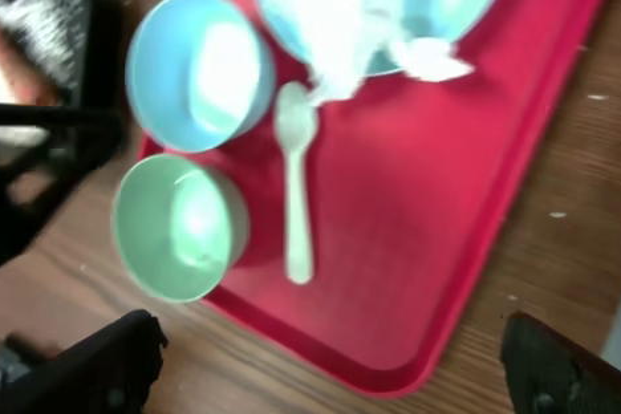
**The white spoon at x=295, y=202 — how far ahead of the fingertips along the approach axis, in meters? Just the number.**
0.227

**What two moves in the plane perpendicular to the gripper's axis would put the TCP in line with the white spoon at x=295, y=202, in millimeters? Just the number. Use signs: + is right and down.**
(-28, 90)

